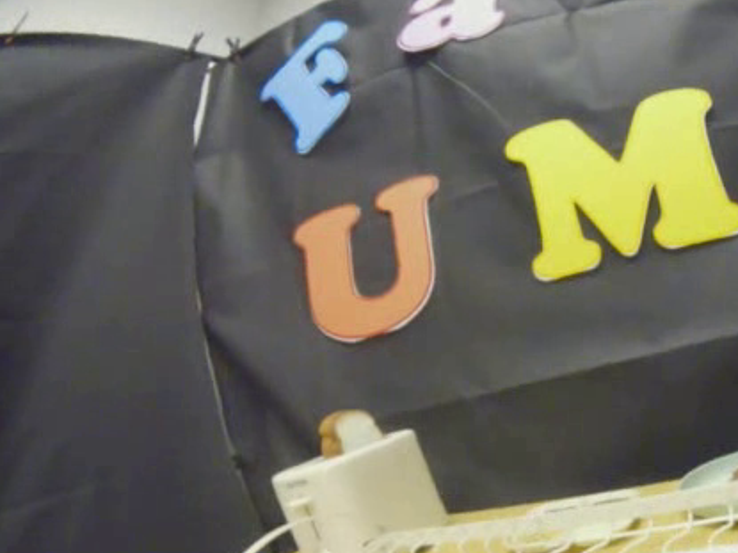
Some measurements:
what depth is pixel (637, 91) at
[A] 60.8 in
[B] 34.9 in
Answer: [B] 34.9 in
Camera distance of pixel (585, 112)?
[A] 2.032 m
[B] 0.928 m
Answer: [B] 0.928 m
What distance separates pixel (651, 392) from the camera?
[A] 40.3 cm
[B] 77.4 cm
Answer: [B] 77.4 cm
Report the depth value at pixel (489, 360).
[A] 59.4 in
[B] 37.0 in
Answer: [B] 37.0 in
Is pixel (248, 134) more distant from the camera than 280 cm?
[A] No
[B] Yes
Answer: [A] No
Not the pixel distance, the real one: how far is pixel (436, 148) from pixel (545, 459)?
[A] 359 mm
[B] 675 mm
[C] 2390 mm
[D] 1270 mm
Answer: [B] 675 mm
